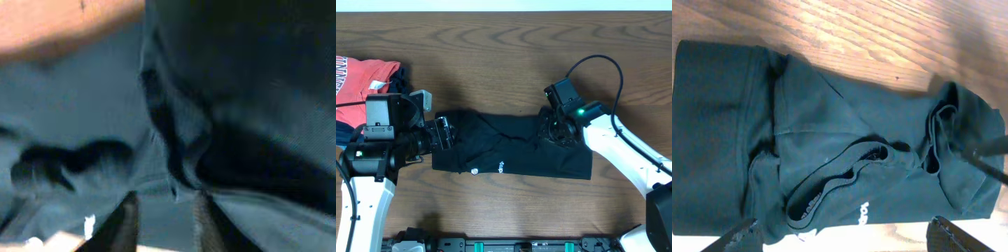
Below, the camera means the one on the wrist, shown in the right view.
Work out how far the cloth @ (829, 140) is from the camera's viewpoint.
A. 54 cm B. 26 cm

B

Where does the cloth @ (829, 140) sit, left or right, with respect to the gripper?
A. left B. right

A

